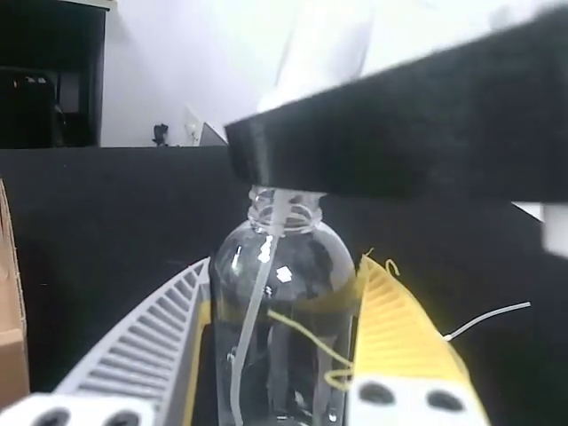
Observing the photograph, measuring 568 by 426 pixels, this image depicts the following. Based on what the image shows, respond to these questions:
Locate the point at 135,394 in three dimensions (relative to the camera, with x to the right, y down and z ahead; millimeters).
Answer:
(-27, 37, 81)

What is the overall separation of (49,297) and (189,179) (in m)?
0.235

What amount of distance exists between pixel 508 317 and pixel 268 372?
0.380 meters

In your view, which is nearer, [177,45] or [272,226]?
[272,226]

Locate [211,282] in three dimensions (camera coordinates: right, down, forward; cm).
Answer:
(-1.9, 2.4, 12.5)

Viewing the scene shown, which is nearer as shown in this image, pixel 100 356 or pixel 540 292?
pixel 100 356

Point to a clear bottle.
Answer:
[280,337]

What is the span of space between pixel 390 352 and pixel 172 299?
0.190ft

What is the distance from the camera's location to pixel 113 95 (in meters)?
1.535

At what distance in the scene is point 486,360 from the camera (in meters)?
0.347

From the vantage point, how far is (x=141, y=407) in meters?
0.074

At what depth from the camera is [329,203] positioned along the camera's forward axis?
536 millimetres

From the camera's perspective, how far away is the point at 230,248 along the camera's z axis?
0.403 ft

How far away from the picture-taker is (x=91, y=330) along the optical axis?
0.272 meters

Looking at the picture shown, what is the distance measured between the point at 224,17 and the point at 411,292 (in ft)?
3.375

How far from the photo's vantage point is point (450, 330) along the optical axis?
0.368 meters

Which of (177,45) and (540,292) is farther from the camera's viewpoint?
(177,45)

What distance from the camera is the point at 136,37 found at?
1.449 m
